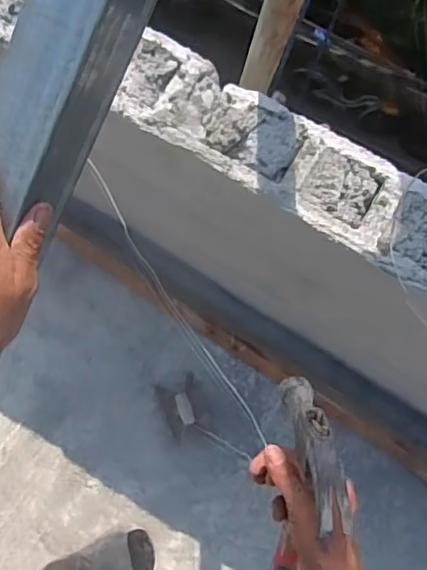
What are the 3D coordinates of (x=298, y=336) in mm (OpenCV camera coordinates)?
(175, 105, 1194)

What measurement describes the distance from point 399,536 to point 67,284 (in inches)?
33.62

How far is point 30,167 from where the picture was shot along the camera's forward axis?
34.7 cm

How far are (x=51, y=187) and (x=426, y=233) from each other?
47.2 centimetres

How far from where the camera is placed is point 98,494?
1181mm

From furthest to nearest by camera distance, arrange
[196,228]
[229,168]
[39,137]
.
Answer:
[196,228], [229,168], [39,137]

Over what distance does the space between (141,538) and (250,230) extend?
0.648 meters

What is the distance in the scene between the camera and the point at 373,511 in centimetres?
120.0

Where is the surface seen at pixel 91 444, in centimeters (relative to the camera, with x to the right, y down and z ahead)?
(-26.2, 33.7, 119.4)

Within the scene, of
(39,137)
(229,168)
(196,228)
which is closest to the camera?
(39,137)

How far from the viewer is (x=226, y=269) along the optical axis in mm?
1184

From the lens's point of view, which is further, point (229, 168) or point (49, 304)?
point (49, 304)

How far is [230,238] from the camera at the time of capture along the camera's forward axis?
1164 mm

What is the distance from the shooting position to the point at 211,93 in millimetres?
696

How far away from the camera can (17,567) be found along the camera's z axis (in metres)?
1.120

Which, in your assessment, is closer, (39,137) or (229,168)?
(39,137)

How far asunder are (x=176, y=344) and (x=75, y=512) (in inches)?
15.77

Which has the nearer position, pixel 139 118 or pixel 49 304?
pixel 139 118

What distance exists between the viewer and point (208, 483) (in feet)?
3.808

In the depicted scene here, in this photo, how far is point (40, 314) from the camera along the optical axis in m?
1.182

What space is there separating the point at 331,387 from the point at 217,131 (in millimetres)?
701

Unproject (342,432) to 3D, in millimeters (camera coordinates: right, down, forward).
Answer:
(265, 302, 1204)

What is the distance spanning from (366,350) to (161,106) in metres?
0.726
